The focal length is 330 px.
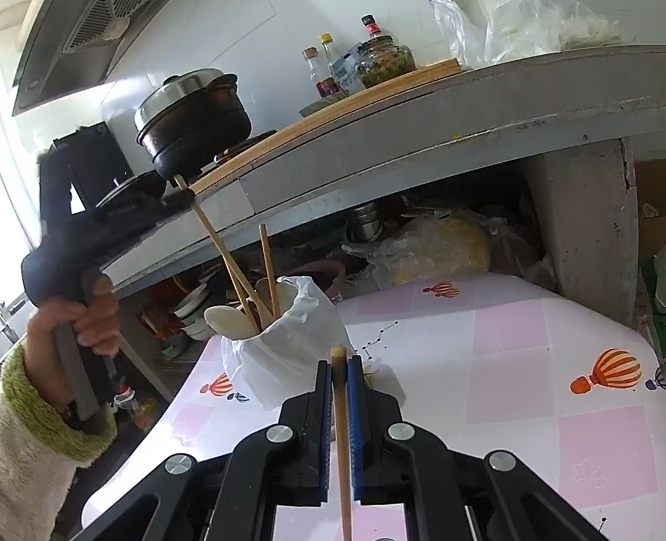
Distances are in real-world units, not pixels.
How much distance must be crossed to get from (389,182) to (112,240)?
0.32m

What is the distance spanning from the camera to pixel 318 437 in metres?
0.08

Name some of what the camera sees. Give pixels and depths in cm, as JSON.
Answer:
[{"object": "pale spoon", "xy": [227, 321], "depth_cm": 32.0}, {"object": "table", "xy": [526, 365], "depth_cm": 30.9}, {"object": "cup", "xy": [287, 349], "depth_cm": 29.7}]

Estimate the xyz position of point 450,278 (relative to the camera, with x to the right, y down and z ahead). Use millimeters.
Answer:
(191, 11, 511)

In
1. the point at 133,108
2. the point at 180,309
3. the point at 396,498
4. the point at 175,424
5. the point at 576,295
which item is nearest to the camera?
the point at 396,498

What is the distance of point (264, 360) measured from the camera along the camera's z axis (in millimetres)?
295

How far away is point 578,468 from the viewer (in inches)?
7.15

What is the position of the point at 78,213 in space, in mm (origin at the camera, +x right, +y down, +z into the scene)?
(-187, -45, 185)

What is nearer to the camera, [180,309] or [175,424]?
[175,424]

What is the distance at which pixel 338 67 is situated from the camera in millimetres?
693

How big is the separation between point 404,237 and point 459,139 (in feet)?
0.83

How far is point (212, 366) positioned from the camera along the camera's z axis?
2.010ft

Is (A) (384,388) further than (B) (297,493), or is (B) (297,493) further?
(A) (384,388)

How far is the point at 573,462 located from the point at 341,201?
41.2 centimetres

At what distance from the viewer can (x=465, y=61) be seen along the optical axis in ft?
1.16

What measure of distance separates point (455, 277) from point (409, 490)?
1.589ft

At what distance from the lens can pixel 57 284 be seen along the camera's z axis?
18.9cm

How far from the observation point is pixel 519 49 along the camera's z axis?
29.0cm
